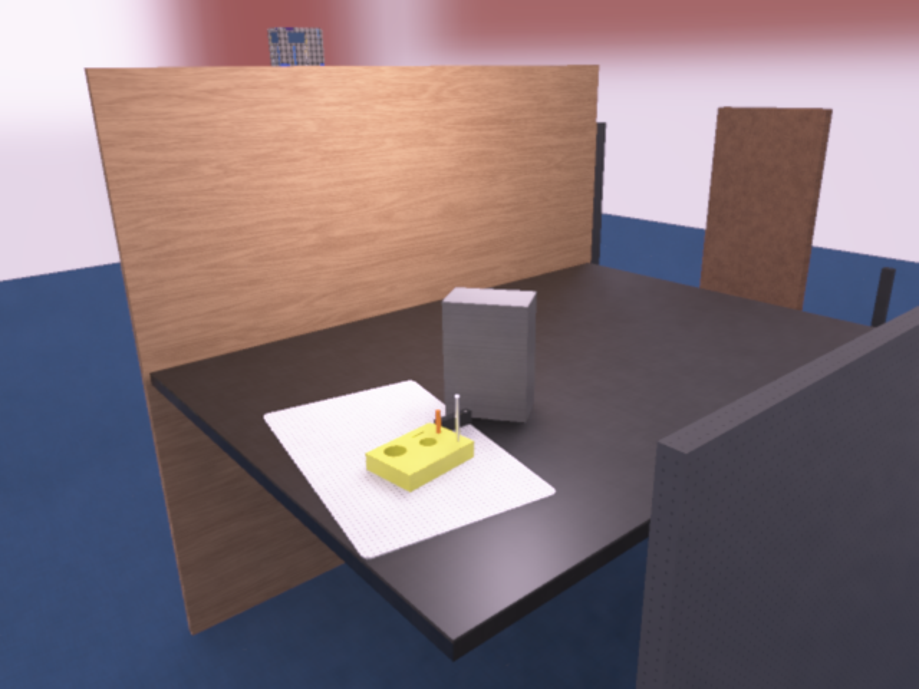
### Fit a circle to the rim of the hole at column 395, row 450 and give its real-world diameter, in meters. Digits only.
0.033

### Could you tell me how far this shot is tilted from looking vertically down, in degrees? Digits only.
70

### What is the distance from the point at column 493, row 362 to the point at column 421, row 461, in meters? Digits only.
0.217

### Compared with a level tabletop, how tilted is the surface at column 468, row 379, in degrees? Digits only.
90

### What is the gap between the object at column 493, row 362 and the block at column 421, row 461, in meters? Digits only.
0.081

